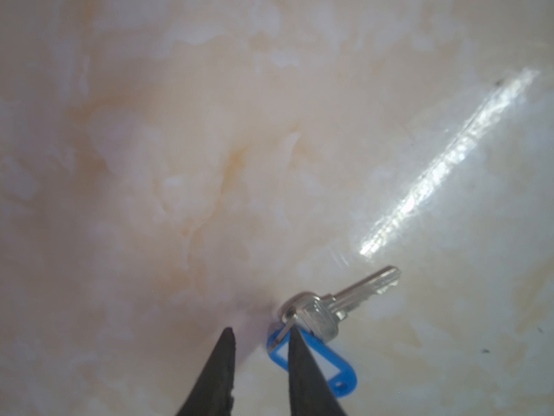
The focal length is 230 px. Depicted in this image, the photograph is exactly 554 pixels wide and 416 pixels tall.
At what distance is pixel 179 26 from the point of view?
76 mm

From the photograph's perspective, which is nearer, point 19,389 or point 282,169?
point 282,169

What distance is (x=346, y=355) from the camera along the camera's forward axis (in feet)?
0.37

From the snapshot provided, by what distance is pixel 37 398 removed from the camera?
12.2 cm

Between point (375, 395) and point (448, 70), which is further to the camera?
point (375, 395)

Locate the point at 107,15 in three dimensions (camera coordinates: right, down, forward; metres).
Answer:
(-0.058, -0.061, 0.075)

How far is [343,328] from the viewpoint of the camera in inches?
4.25

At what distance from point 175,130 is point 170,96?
0.037ft

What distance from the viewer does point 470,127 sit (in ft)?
0.28

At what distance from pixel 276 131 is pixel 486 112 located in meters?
0.07

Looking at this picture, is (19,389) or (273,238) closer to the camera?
(273,238)

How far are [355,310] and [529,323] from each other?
0.237 feet

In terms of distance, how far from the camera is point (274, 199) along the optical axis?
9.2cm

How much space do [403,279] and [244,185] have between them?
75 millimetres

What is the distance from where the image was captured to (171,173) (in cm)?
8.9

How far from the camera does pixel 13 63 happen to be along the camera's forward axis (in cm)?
7.8

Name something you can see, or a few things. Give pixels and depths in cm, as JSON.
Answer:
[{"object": "blue-tagged key", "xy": [361, 289], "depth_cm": 10.3}, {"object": "bench", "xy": [152, 144], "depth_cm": 8.6}]

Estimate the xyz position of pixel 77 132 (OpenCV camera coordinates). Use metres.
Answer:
(-0.078, -0.027, 0.085)
